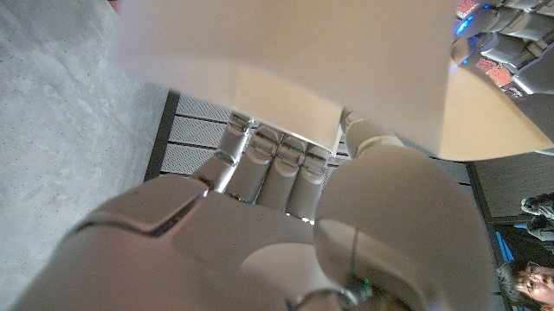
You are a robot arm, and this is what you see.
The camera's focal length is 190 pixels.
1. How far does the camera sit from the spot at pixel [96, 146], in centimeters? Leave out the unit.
77.7
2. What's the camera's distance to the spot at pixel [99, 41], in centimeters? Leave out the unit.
73.3
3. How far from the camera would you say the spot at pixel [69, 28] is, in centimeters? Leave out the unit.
61.2
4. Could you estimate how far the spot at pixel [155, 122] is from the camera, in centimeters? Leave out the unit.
121.2
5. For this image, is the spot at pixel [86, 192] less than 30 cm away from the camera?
No
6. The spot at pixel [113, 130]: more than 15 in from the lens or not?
Yes
